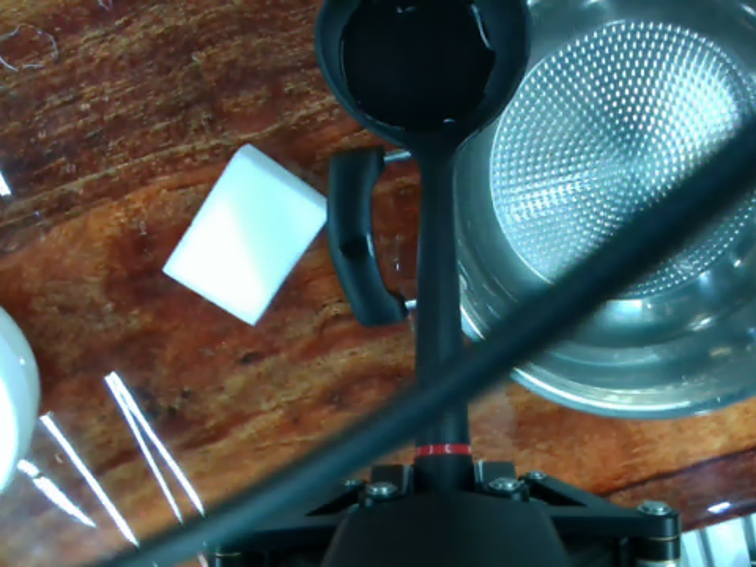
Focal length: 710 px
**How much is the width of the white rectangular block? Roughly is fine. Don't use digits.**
Sixty-seven millimetres.

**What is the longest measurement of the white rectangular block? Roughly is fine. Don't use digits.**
One hundred four millimetres.

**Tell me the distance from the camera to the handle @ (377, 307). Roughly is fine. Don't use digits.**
Four hundred fourteen millimetres.

